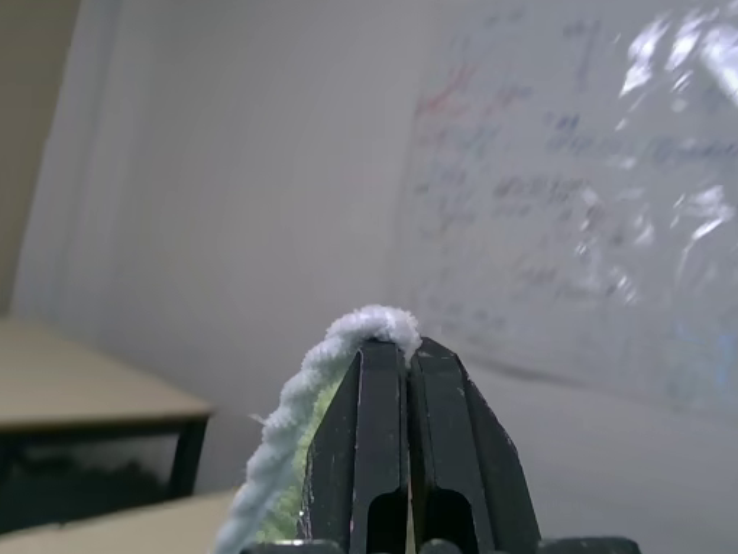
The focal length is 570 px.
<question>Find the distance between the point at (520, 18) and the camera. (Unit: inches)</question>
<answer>48.1 inches, roughly.</answer>
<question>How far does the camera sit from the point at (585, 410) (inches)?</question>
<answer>The depth is 41.3 inches.</answer>
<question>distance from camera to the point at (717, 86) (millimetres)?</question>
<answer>1007 millimetres or so.</answer>
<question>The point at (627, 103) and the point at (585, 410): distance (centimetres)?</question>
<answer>Somewhere around 57.1 centimetres.</answer>
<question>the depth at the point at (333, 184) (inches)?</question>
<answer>Maybe 56.8 inches.</answer>
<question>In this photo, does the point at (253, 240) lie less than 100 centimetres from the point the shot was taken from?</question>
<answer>No</answer>
